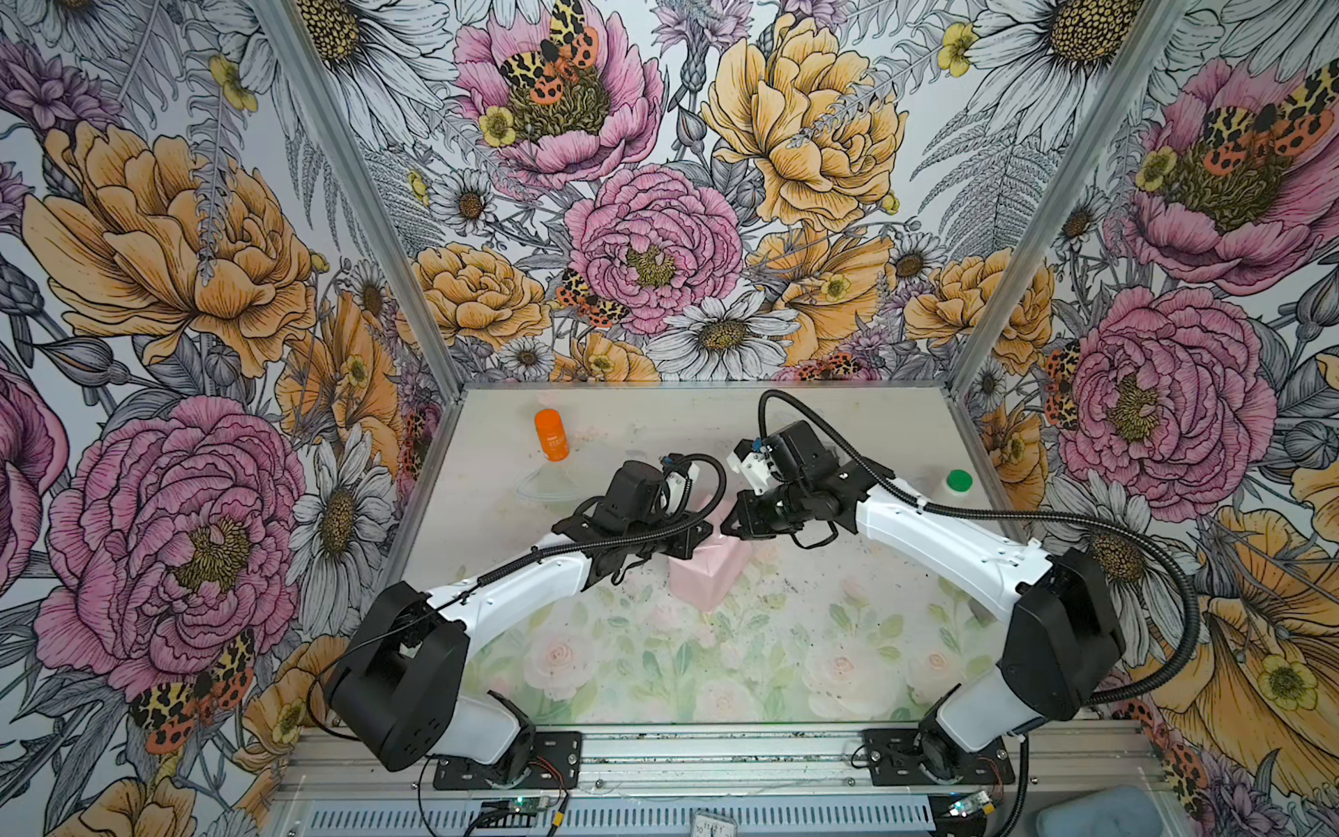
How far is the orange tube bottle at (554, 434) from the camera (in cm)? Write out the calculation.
Physical size ≈ 11.6 cm
Edges: (545, 408), (562, 460)
Apparent size = √((562 - 545)² + (460 - 408)²) = 55 px
Focal length ≈ 530 px
Depth = focal length · physical size / apparent size = 530 · 11.6 / 55 = 111.8 cm
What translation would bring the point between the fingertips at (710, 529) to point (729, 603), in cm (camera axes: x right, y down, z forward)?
3.6, 13.8, 6.0
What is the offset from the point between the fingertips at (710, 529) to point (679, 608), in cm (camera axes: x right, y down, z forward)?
-5.0, 14.4, 5.3
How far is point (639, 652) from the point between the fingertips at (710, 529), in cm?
22.9
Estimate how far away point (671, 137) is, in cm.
87.8
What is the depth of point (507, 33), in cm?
77.2
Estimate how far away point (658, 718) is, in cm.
79.3
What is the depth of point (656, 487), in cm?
68.5
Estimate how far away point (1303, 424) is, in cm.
58.3
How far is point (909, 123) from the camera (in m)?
0.862
